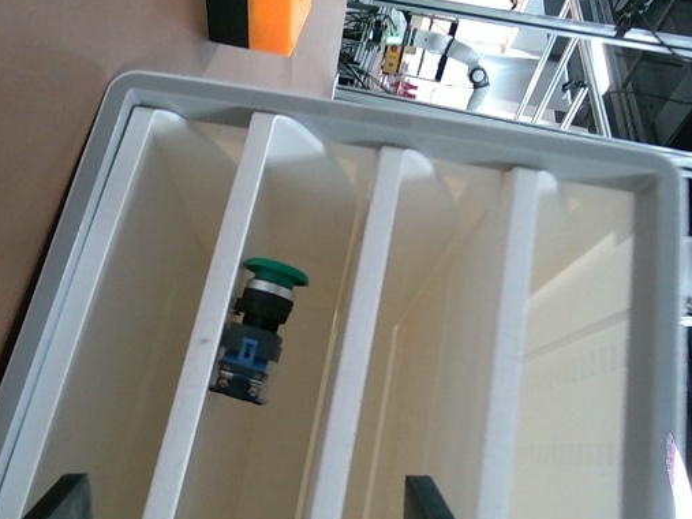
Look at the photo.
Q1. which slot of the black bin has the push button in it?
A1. The bin isn't black, it's light grey/white, and the button is in the second slot from the left.

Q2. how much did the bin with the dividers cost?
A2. Can't tell the bin's price from a photo.

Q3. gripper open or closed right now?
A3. It's open, with the two fingers well apart at the bottom of the frame.

Q4. In a straight line, how far is the green-capped button seen at (258, 328) from the fingertips?
A4. 133mm.

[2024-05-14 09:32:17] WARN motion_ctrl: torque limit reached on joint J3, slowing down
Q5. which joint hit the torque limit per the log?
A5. J3

